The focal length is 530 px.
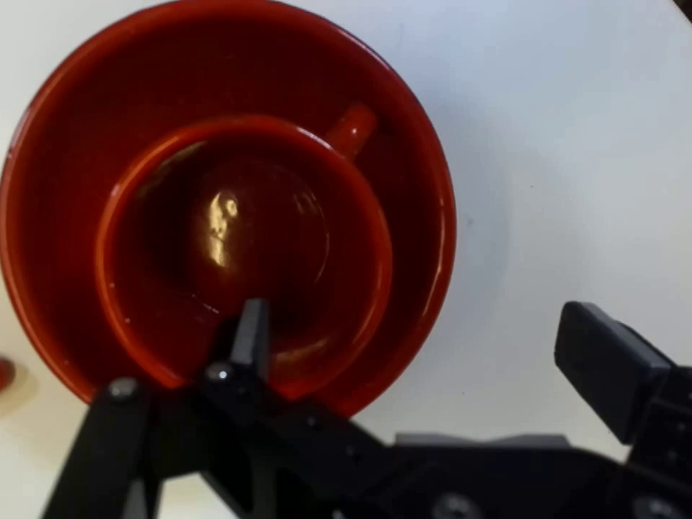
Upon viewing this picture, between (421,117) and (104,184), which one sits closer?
(421,117)

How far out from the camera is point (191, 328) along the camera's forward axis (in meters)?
0.205

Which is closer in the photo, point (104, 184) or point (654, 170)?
point (104, 184)

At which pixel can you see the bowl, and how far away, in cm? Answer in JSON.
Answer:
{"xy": [56, 216], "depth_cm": 19.5}

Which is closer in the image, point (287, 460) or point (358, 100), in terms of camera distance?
point (287, 460)

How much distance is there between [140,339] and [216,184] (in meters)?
0.084

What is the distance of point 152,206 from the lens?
195mm

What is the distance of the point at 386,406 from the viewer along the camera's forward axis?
0.263 m

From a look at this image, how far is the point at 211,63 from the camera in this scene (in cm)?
19.6

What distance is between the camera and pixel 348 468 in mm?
83

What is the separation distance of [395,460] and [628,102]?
0.238 meters

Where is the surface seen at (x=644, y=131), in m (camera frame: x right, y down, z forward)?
(0.141, -0.061, 0.262)

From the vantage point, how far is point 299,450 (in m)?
0.086

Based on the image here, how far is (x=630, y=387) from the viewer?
13.3 centimetres

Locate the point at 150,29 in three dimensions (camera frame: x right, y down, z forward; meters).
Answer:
(-0.067, -0.079, 0.177)

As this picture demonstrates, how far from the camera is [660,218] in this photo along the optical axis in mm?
269

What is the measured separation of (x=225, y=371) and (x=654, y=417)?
83 mm

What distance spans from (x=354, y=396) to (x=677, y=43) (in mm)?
223

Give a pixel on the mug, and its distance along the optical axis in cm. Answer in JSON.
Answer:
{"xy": [253, 216], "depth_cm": 23.2}
